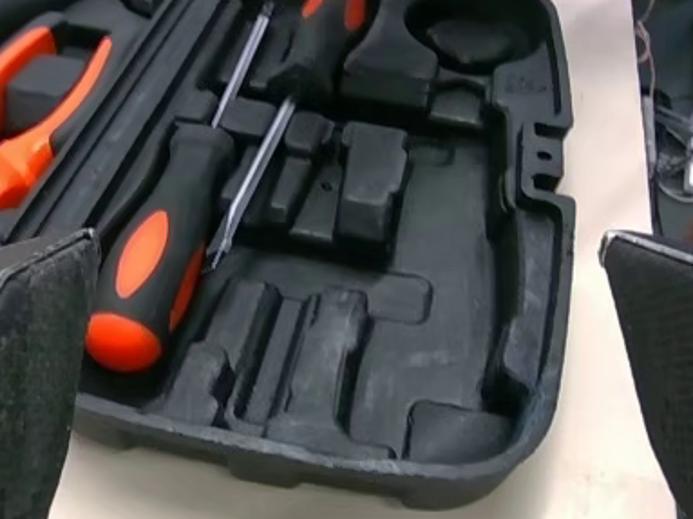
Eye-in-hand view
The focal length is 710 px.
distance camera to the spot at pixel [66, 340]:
8 centimetres
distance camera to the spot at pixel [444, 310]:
22 centimetres
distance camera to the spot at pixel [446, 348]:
21 centimetres
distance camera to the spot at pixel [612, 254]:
10 centimetres
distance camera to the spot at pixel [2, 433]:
7 centimetres
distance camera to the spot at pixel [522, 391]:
19 centimetres
